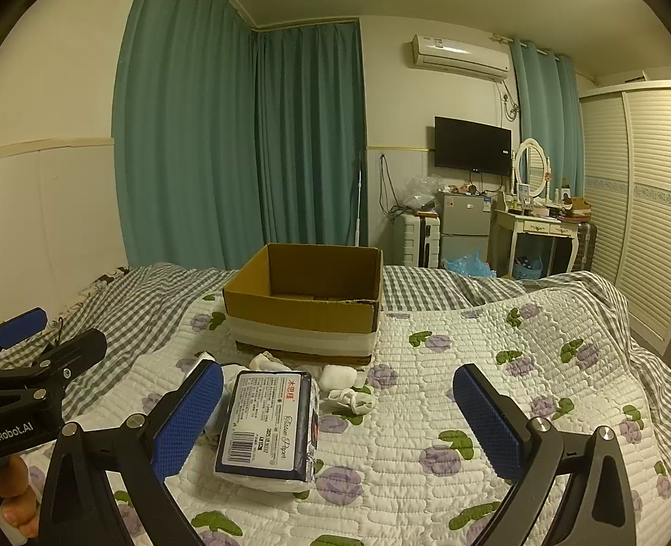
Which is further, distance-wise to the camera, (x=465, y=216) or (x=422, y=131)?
(x=422, y=131)

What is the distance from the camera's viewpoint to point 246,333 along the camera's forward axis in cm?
38.8

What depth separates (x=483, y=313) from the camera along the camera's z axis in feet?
1.532

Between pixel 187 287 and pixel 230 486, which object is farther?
pixel 187 287

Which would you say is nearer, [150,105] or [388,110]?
[150,105]

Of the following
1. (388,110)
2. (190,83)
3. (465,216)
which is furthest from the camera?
(388,110)

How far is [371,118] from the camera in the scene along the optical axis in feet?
6.708

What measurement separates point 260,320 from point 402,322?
25.3 centimetres

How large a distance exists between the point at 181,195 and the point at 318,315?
1.234 m

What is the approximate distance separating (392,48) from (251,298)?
2539 mm

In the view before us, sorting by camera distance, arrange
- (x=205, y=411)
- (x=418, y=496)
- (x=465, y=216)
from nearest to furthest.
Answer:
(x=205, y=411) < (x=418, y=496) < (x=465, y=216)

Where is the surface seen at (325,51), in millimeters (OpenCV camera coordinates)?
(-90, -1961, 1874)

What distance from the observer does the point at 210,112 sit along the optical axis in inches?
53.70

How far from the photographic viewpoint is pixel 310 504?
19.2cm

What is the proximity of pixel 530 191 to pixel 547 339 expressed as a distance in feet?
7.553

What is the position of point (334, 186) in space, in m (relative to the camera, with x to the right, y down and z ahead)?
(-0.010, -0.741, 2.301)

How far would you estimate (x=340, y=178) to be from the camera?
7.427 ft

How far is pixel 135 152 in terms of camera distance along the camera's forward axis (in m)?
0.834

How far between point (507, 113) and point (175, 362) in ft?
9.321

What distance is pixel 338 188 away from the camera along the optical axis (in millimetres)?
2299

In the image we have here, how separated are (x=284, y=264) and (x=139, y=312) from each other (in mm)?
324

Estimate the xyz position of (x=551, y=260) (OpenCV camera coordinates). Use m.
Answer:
(2.080, -0.146, 2.066)

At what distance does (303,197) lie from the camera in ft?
7.626
